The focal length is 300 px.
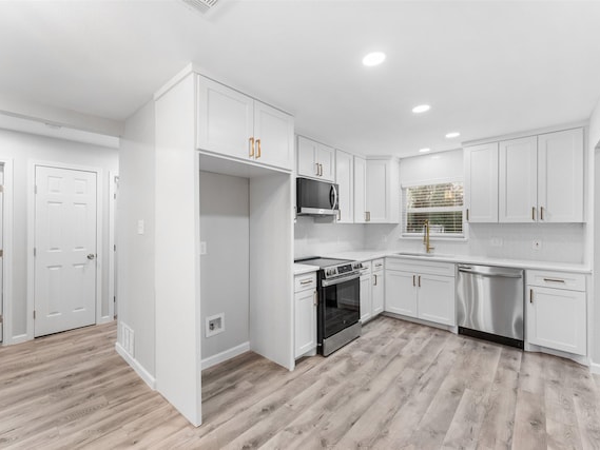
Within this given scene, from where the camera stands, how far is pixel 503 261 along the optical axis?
3656 millimetres

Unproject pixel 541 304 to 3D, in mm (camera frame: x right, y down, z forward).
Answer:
(2537, 834, 3259)

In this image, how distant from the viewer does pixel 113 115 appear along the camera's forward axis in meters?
2.84

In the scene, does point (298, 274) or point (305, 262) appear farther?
point (305, 262)

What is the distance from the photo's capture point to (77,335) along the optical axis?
3563 mm

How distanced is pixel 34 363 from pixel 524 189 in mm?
5667

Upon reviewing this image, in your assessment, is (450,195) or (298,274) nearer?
(298,274)

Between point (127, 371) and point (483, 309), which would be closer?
point (127, 371)

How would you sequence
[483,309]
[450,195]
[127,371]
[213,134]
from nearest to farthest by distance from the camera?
[213,134] → [127,371] → [483,309] → [450,195]

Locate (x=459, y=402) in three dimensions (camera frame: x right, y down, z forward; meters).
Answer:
(1.24, 1.39, 2.39)

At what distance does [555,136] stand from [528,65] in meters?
1.82

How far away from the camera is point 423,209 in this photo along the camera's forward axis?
4781 millimetres

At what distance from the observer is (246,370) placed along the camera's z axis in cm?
281

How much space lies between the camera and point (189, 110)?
2.02 metres

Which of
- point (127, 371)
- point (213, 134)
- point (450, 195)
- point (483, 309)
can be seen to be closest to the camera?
point (213, 134)

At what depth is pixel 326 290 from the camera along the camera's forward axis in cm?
315

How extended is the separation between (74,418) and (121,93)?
2517 mm

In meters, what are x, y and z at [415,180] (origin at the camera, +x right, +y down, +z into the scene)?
(1.84, -0.71, 4.83)

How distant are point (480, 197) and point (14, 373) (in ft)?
17.8

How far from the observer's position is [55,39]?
1670 millimetres

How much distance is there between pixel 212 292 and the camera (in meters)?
2.90

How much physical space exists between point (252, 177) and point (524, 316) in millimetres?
3317

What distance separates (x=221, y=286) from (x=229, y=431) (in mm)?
1309
